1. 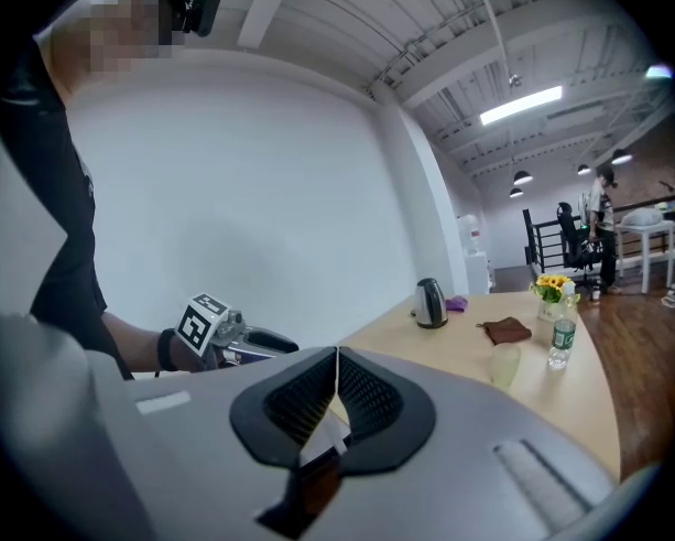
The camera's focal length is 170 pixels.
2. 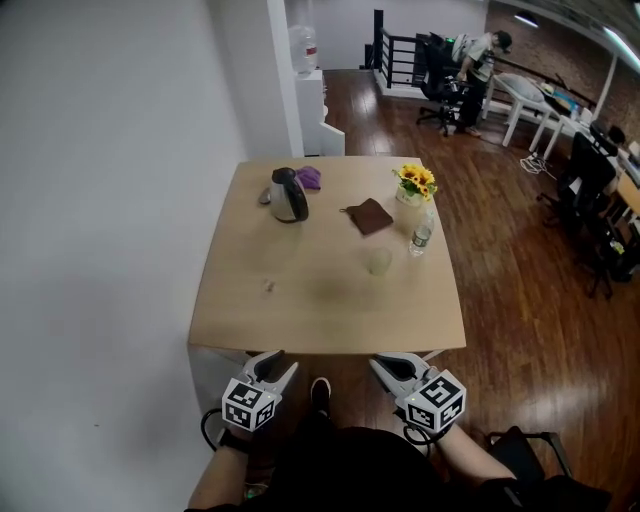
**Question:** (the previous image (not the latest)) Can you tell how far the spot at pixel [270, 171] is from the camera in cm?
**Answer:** 71.4 centimetres

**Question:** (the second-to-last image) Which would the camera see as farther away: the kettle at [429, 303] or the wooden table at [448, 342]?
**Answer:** the kettle

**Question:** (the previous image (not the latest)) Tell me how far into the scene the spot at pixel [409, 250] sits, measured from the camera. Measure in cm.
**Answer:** 130.5 centimetres

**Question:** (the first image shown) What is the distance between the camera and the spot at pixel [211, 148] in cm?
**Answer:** 55.2 centimetres

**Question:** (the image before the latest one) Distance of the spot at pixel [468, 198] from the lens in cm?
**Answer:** 343.6 centimetres

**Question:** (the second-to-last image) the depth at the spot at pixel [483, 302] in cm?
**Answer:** 70.9 centimetres

